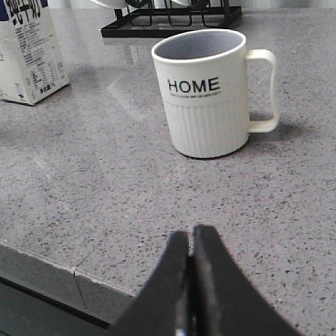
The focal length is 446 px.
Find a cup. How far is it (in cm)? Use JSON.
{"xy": [205, 107], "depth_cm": 35.5}
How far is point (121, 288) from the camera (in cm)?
27.5
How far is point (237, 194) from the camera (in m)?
0.34
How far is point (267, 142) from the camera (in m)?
0.41
